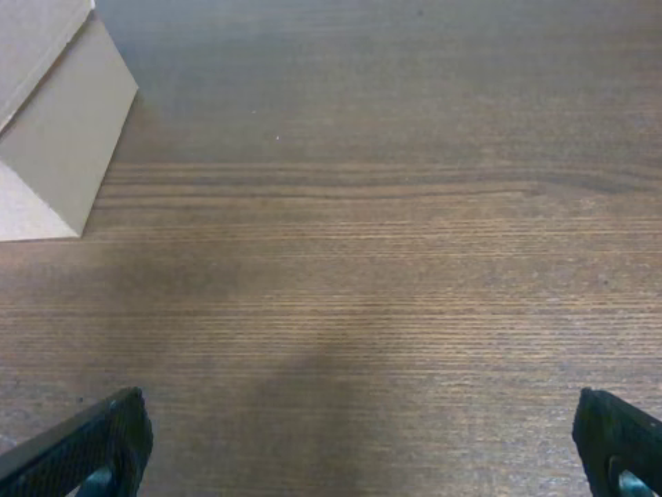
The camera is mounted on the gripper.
1. Please tell me whether the spot at (265,456) or the spot at (653,141) is farther from the camera.
spot at (653,141)
2. Camera-to-spot at (389,436) range in meters? Number only.
0.183
3. hey which is further back, the spot at (342,86) or the spot at (422,160)
spot at (342,86)
4. Do you think the spot at (206,80) or the spot at (219,182) is closer to the camera?
spot at (219,182)
5. Taking depth into account, what's the distance between the spot at (265,456) and the spot at (653,141) in meters? Number only.
0.277
